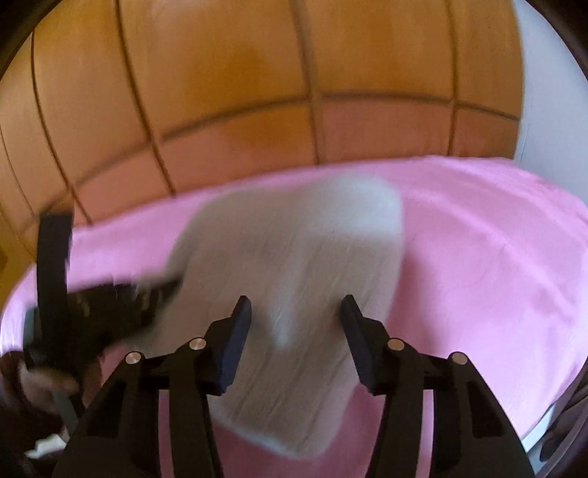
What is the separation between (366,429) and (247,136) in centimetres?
56.9

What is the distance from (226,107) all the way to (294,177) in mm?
229

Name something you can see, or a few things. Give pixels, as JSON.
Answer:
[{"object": "pink cover", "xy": [496, 257]}, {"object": "garment", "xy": [294, 264]}]

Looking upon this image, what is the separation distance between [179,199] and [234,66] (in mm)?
319

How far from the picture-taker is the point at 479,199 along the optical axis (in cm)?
32.1

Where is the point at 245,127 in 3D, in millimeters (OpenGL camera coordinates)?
(-112, 283, -468)

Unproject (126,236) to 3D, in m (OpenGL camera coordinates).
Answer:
(-0.363, 0.027, -0.396)

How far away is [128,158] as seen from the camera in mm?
444

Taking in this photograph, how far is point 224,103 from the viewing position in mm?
413

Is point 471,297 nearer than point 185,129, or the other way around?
point 471,297

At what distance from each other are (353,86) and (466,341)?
1.778 feet

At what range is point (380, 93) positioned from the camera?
0.44 m

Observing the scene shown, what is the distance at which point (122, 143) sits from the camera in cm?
41.3

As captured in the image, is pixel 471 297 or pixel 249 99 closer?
pixel 471 297

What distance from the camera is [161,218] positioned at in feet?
1.35

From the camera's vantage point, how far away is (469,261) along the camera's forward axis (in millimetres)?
230

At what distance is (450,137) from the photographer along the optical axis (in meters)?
0.53

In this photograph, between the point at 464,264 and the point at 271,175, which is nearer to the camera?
the point at 464,264
